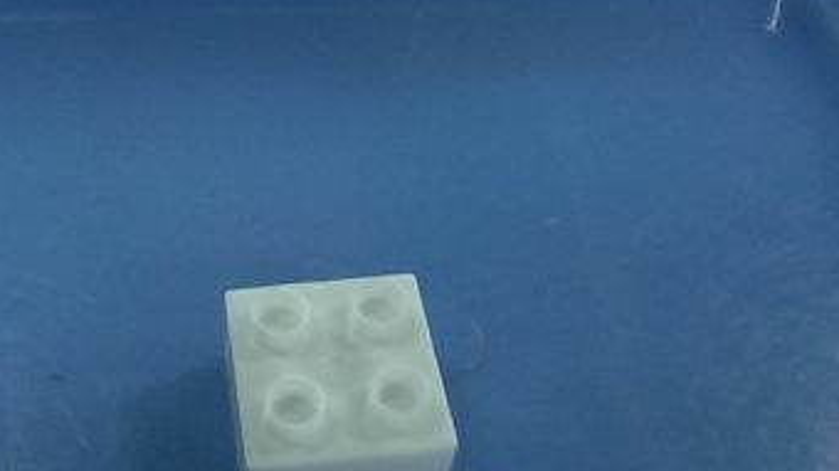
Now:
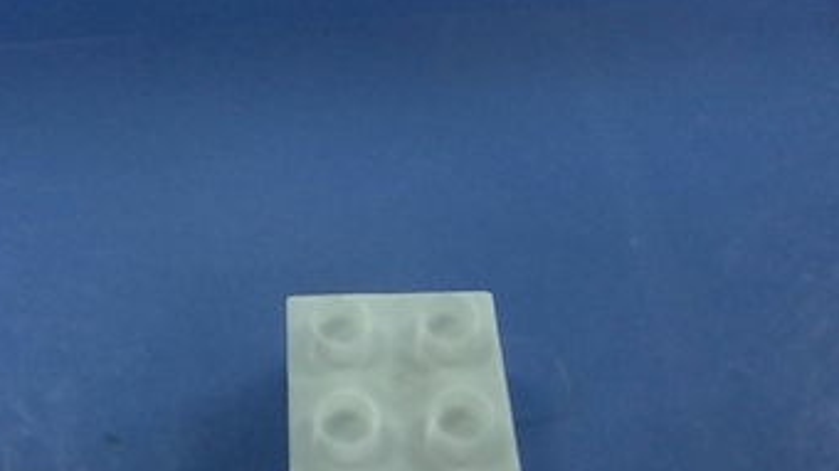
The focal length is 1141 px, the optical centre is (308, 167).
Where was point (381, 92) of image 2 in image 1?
[328, 75]
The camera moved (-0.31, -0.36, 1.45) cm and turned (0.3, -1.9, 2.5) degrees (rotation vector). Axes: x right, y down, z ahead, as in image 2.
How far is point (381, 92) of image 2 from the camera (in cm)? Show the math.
Same point in image 1: (328, 75)
Lens distortion: small
Corrected for the turn = (328, 75) rotated by (-0.3, 1.9, -2.5) degrees = (362, 79)
Shift in x = 362 − 381 = -19 px
Pixels from centre = 362 − 308 = 54 px
Depth = (focal length × move right − pixels from centre × move ahead) / shift = (1141 × (-0.31) − 54 × 1.45) / (-19) = (-353.71 − 78.3) / (-19) = -432.01 / (-19) = 22.7 cm
